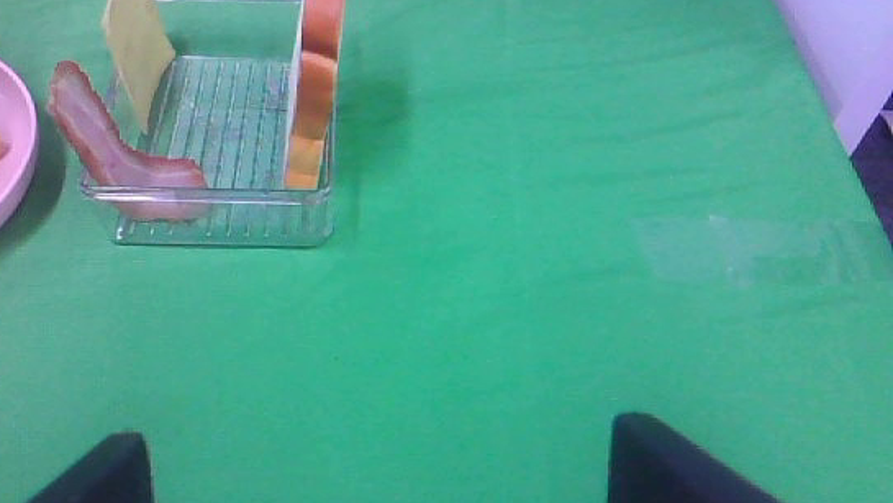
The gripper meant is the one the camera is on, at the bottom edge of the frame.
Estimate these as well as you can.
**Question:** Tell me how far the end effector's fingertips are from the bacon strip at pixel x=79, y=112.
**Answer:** 35.9 cm

